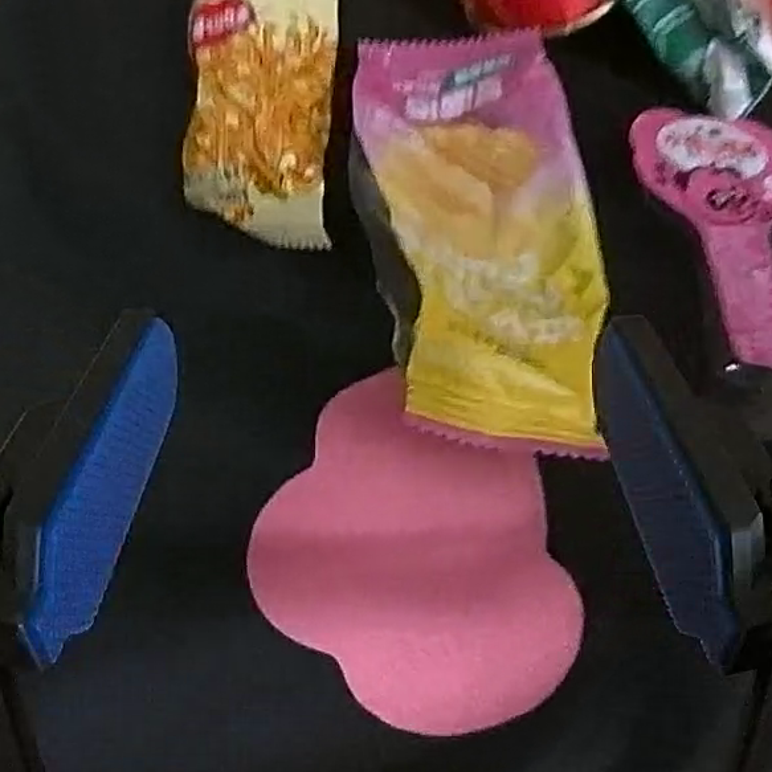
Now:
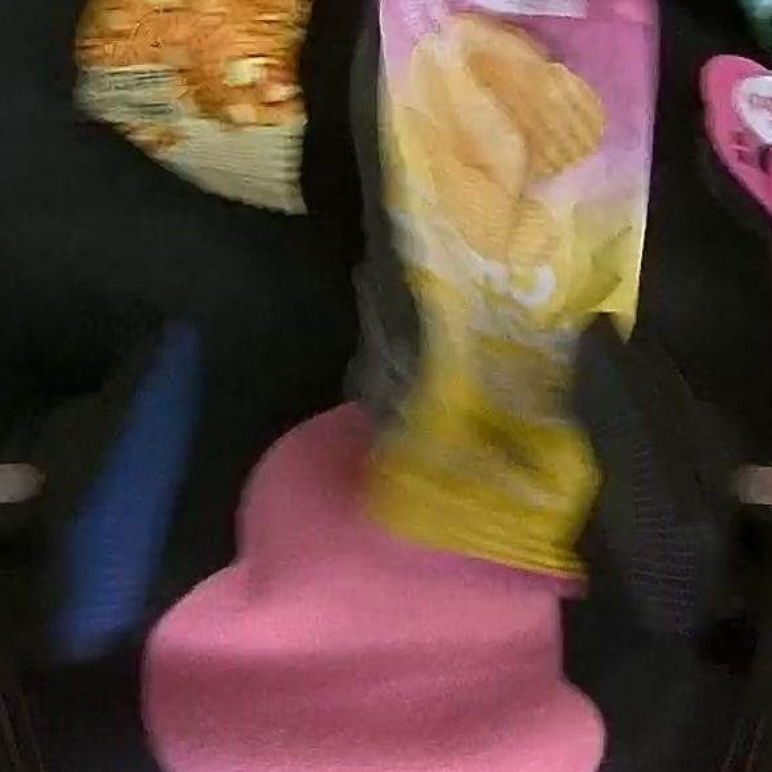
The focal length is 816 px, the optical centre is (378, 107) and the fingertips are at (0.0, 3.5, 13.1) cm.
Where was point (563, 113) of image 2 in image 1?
[509, 159]
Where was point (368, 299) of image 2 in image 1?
[390, 300]
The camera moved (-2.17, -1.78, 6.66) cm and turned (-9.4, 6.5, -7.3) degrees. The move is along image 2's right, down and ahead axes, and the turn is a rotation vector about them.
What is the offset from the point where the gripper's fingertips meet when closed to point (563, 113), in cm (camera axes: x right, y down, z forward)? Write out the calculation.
Same point in image 1: (509, 159)
Lens distortion: small
Corrected for the turn = (509, 159) rotated by (9.4, -6.5, 7.3) degrees = (416, 35)
Parallax in x = 416 - 563 = -147 px
Pixels from centre = 416 - 378 = 38 px
Depth = (focal length * move right - pixels from centre * move ahead) / parallax = (816 * (-2.17) - 38 * 6.66) / (-147) = (-1770.72 - 253.08) / (-147) = -2023.8 / (-147) = 13.8 cm
Right of the camera = (x - centre x) * depth / focal length = (563 - 378) * 13.8 / 816 = 3.1 cm
Down from the camera = (y - centre y) * depth / focal length = (113 - 107) * 13.8 / 816 = 0.1 cm
Offset = (right, down, depth) - fingertips = (3.1, 0.1, 13.8) - (0.0, 3.5, 13.1) = (3.1, -3.4, 0.7) cm
Between the fingers? no
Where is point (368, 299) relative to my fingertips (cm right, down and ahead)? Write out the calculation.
Same point in image 1: (390, 300)
Lens distortion: small
Corrected for the turn = (390, 300) rotated by (9.4, -6.5, 7.3) degrees = (282, 158)
Parallax in y = 158 - 299 = -141 px
Pixels from centre = 158 - 107 = 51 px
Depth = (focal length * move down - pixels from centre * move ahead) / parallax = (816 * (-1.78) - 51 * 6.66) / (-141) = (-1452.48 - 339.66) / (-141) = -1792.14 / (-141) = 12.7 cm
Right of the camera = (x - centre x) * depth / focal length = (368 - 378) * 12.7 / 816 = -0.2 cm
Down from the camera = (y - centre y) * depth / focal length = (299 - 107) * 12.7 / 816 = 3.0 cm
Offset = (right, down, depth) - fingertips = (-0.2, 3.0, 12.7) - (0.0, 3.5, 13.1) = (-0.2, -0.5, -0.4) cm
Between the fingers? yes
